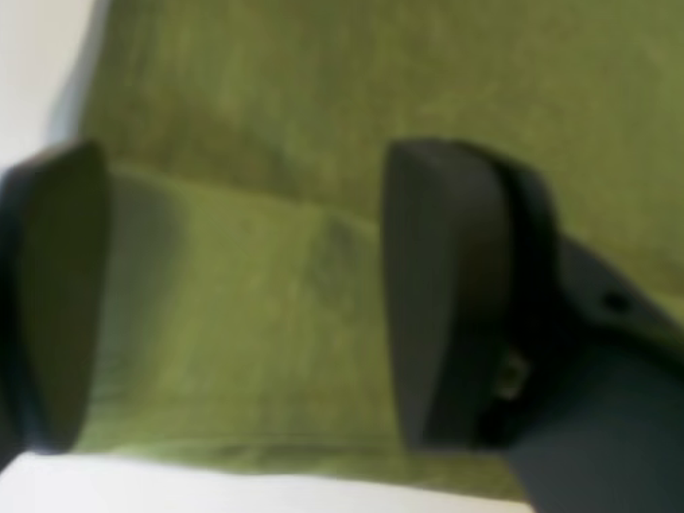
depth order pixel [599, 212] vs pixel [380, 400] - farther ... pixel [599, 212]
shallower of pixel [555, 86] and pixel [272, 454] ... pixel [272, 454]
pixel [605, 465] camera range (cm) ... 8.2
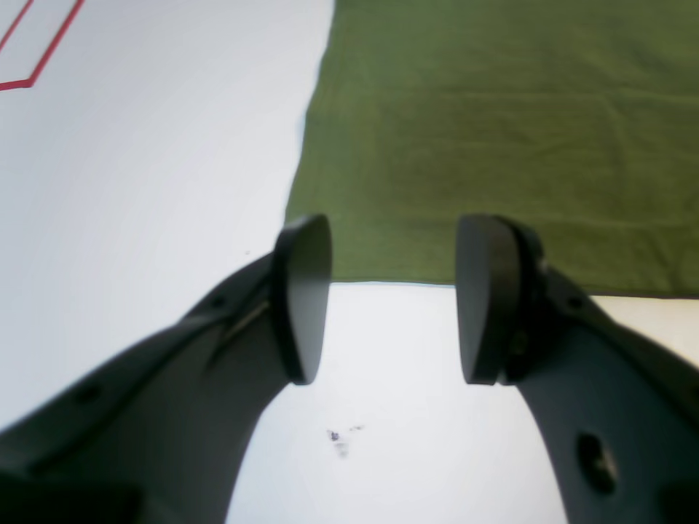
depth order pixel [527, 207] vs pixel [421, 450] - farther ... pixel [527, 207]
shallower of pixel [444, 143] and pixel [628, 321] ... pixel [628, 321]
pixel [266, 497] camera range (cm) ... 19.1
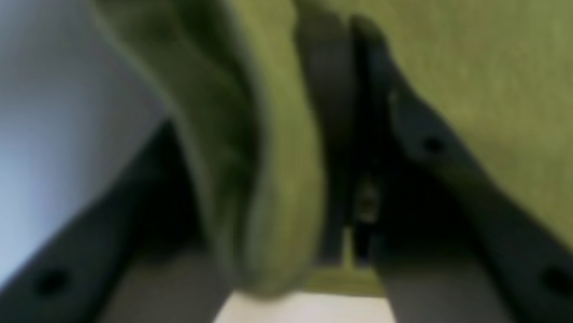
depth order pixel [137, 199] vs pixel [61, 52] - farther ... pixel [61, 52]
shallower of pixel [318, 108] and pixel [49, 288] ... pixel [49, 288]
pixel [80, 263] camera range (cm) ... 6.8
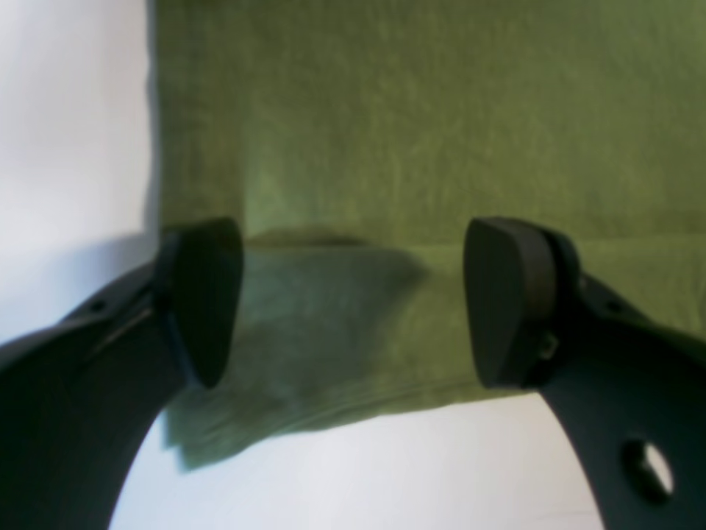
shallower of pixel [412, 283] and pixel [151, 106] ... pixel [151, 106]
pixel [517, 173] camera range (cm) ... 15.5
